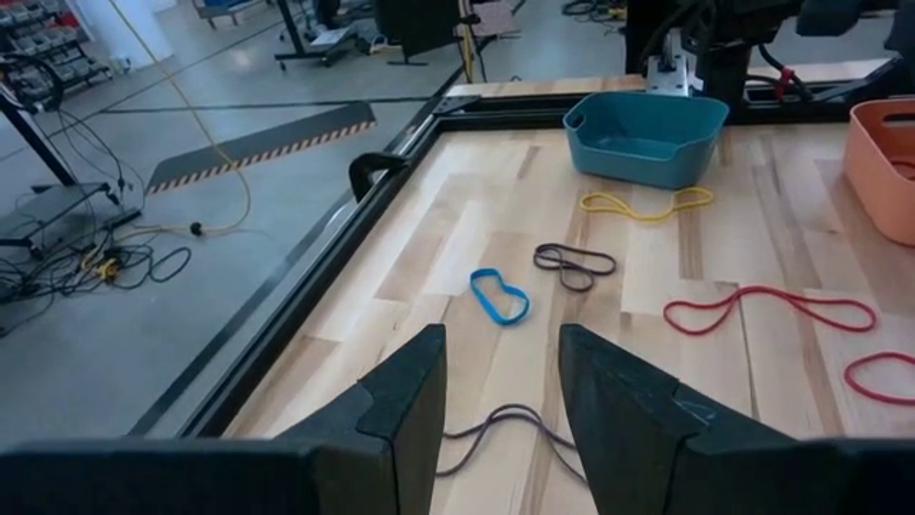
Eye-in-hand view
- Left or right: where is the orange basket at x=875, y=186 relative to the jaws?
- Right
- What's the approach-axis offset to the orange basket from the fingertips?
- 11.0 inches
